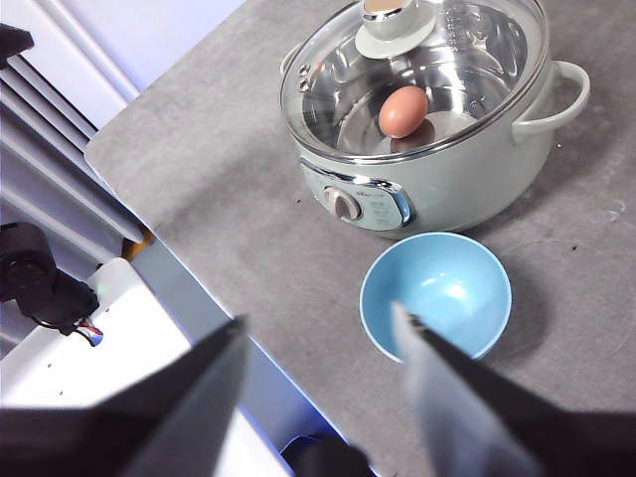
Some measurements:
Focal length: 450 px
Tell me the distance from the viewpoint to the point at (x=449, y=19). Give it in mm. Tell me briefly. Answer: 425 millimeters, roughly.
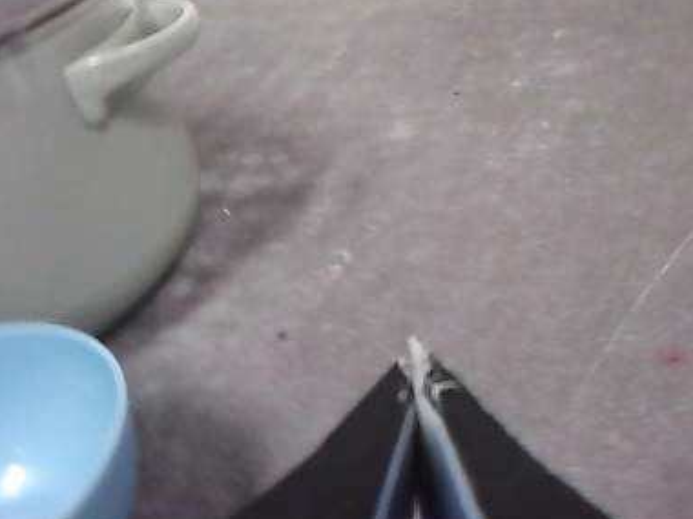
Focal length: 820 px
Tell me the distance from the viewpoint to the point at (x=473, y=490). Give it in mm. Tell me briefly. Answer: 89 millimeters, roughly.
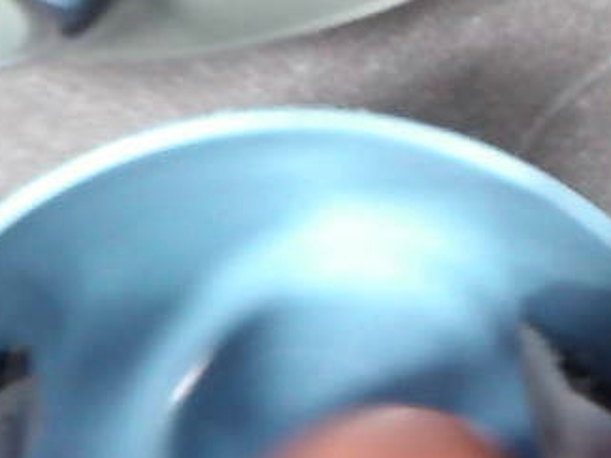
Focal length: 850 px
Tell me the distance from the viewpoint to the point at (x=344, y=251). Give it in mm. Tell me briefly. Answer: 139 millimeters, roughly.
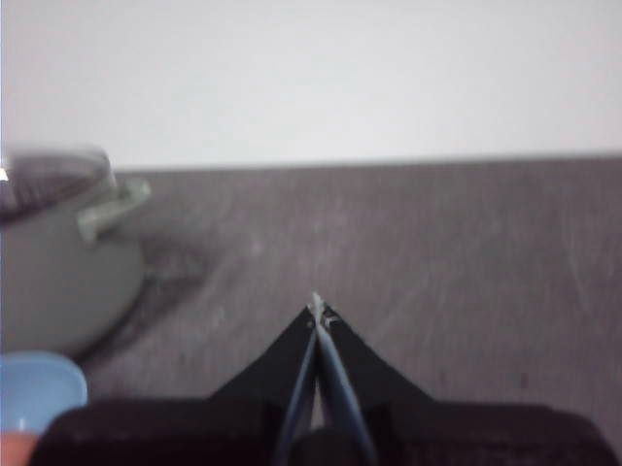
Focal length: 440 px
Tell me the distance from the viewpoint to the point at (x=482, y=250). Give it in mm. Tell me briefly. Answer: 456 millimeters, roughly.
